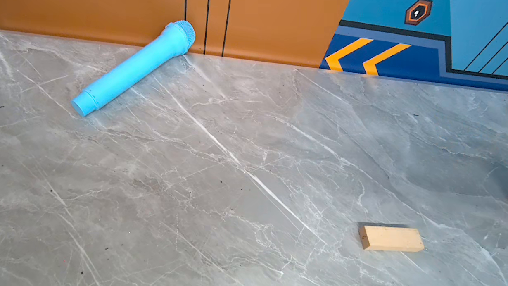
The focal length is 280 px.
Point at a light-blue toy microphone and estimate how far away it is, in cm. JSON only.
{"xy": [174, 41], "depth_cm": 45.5}
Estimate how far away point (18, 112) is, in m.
0.374
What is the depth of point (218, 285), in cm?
29.7
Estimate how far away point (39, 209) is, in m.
0.309
